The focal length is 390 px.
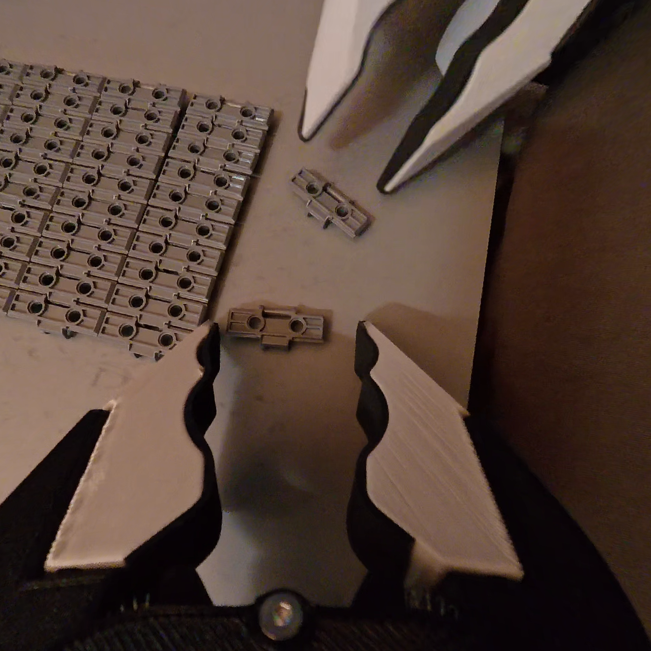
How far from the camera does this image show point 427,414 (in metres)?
0.09

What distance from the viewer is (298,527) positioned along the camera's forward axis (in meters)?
0.13

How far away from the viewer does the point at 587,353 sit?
0.455 feet

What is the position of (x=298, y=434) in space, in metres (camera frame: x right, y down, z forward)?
(-0.011, 0.042, 0.142)

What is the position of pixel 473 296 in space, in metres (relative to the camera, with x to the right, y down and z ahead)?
(0.059, -0.010, 0.167)

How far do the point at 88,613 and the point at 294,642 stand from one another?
30 mm

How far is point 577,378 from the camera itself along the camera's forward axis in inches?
5.40

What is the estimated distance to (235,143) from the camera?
0.581 ft

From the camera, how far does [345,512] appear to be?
0.440 feet

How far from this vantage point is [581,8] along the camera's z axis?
0.14m

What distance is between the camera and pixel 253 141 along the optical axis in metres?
0.18

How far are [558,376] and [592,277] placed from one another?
3.7 centimetres

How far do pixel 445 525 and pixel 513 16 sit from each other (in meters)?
0.15

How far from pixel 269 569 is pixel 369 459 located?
3.12 inches

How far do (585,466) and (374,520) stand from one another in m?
0.09

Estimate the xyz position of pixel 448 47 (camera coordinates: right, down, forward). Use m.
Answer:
(0.049, -0.113, 0.182)

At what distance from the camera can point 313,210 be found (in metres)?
0.17

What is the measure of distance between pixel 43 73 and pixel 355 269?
6.78 inches
